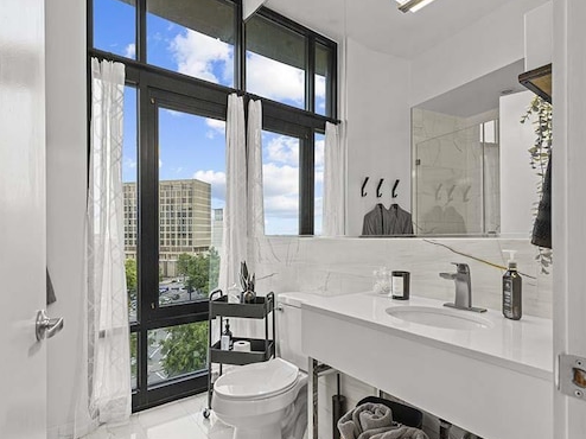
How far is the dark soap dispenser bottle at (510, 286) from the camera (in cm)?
110.5
